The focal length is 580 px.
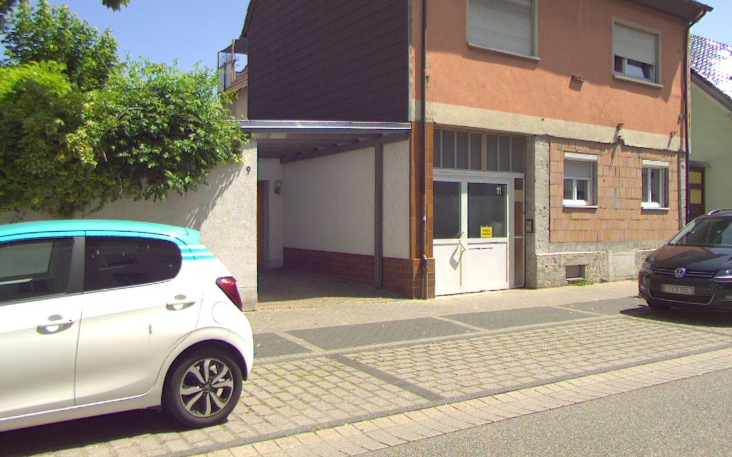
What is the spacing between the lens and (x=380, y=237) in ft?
37.6

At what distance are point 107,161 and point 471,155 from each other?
7465 mm

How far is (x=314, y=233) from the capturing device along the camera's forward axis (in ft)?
44.3

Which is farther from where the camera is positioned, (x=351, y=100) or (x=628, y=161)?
(x=628, y=161)

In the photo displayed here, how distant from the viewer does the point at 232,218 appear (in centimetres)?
888

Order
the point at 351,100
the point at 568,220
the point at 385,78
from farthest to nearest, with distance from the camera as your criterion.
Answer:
the point at 568,220
the point at 351,100
the point at 385,78

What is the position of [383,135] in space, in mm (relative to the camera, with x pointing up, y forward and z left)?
(1733, 11239, -316)

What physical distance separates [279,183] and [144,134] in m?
7.34

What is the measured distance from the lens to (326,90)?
12893mm

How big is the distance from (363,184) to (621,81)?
7521 millimetres

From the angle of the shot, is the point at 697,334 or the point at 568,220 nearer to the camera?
the point at 697,334

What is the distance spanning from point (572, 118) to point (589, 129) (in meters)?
0.70

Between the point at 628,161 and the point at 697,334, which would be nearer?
the point at 697,334

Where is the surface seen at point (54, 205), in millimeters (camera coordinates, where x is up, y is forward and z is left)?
(284, 7237, 4070)

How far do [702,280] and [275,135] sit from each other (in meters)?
7.42

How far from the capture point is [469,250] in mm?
12282

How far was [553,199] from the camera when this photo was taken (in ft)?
44.2

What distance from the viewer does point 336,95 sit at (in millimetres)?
12472

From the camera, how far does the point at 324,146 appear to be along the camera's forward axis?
12.9 metres

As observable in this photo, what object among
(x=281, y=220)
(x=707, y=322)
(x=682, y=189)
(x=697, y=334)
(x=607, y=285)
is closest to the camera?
(x=697, y=334)

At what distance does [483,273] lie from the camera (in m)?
12.5

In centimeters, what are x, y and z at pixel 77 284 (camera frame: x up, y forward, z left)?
(-36, 371, 192)

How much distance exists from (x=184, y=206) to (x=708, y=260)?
7870mm
